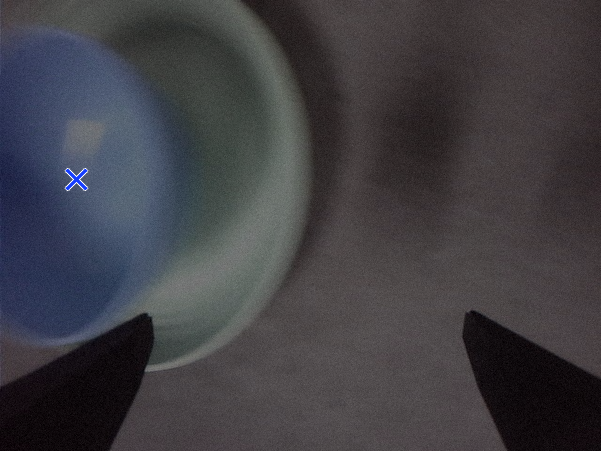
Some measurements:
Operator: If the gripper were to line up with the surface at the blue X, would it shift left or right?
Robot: left
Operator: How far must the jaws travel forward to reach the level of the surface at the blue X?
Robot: roughly 0.128 meters
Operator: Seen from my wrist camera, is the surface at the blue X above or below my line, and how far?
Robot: up by 0.009 meters
